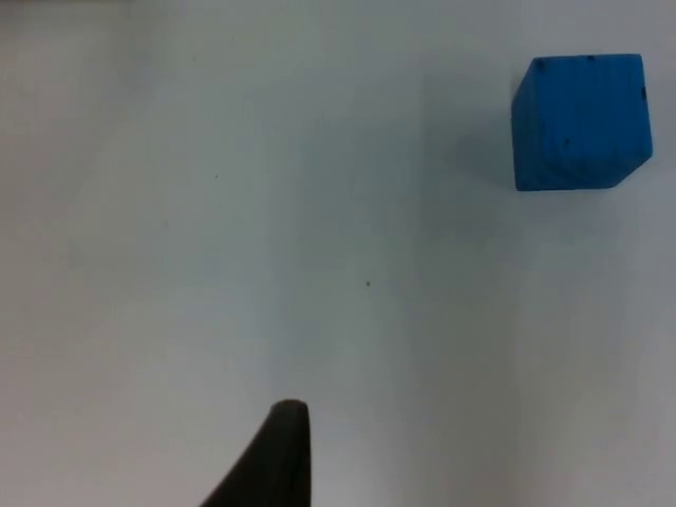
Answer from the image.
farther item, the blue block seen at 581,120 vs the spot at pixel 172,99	the spot at pixel 172,99
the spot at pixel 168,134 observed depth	355 millimetres
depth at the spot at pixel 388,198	340 millimetres
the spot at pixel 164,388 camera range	328 millimetres
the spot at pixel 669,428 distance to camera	309 millimetres
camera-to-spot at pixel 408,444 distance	315 millimetres
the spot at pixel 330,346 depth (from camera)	327 millimetres
